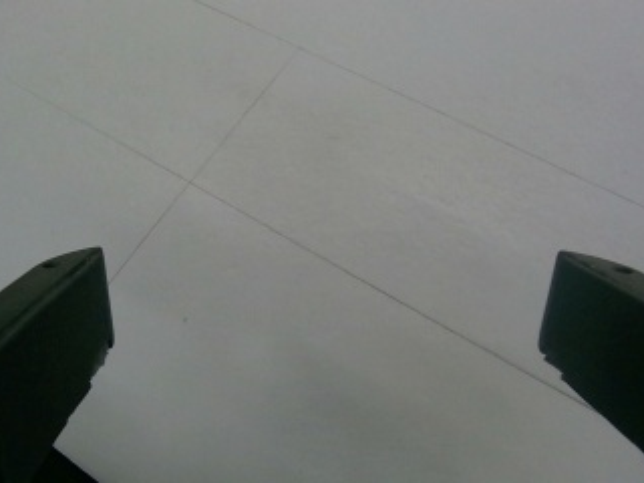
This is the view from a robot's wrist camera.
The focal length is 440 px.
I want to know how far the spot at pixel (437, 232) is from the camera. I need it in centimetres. The camera is 18.8 cm from the spot at pixel (437, 232).
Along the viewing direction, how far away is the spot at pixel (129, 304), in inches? About 6.5 in from the camera.
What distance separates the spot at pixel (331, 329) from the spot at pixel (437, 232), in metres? About 0.061 m apart.
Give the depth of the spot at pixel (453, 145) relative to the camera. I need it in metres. About 0.206 m from the camera.
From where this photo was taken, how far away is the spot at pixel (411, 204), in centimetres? Maybe 19.2 cm.
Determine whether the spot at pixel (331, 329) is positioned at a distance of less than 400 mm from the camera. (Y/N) Y.
